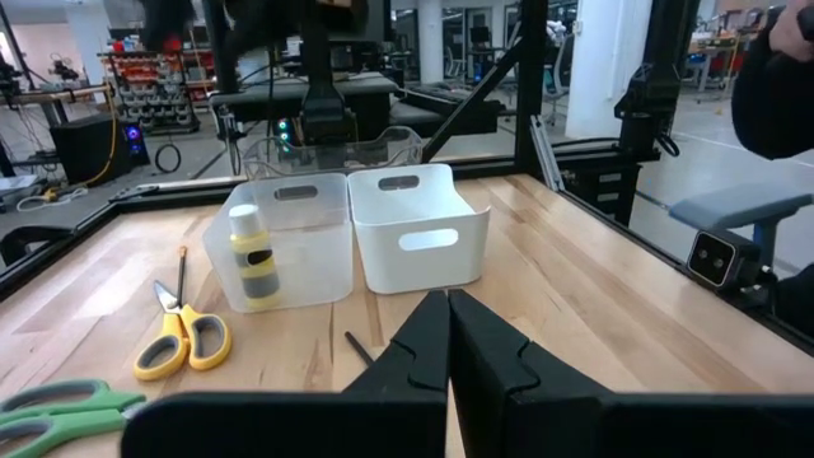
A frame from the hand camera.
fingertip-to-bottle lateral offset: Left by 15.7 cm.
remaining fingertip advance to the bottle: 25.3 cm.
